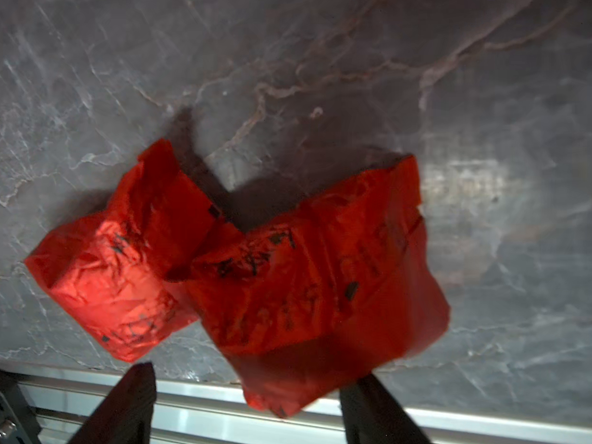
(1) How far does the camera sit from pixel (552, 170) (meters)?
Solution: Its depth is about 0.104 meters.
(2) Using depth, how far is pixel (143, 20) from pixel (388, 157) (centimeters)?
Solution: approx 9.0 centimeters
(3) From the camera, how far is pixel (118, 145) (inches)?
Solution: 4.6 inches or so.
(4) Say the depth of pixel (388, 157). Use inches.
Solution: Roughly 4.2 inches.
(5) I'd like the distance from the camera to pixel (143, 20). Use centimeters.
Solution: That's 9.7 centimeters.
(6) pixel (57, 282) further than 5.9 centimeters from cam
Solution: Yes.
